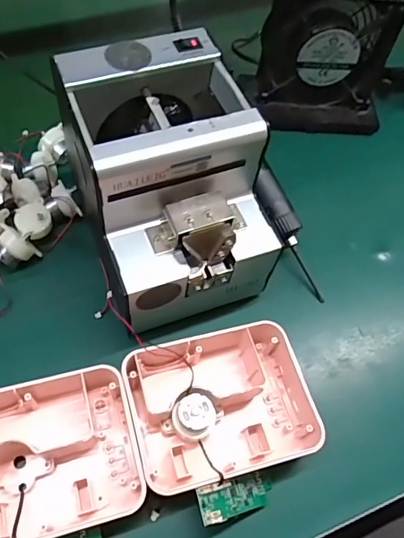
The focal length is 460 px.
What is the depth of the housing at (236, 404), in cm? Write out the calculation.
Endpoints: (134, 430), (309, 389)
Real size ≈ 13.4 cm
Size in pixels = √((309 - 134)² + (430 - 389)²) = 180 px
Depth = focal length · real size / size in pixels = 460 · 13.4 / 180 = 34.2 cm
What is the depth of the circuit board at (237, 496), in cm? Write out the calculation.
Endpoints: (198, 507), (270, 488)
Real size ≈ 5.0 cm
Size in pixels = √((270 - 198)² + (507 - 488)²) = 74 px
Depth = focal length · real size / size in pixels = 460 · 5.0 / 74 = 31.1 cm
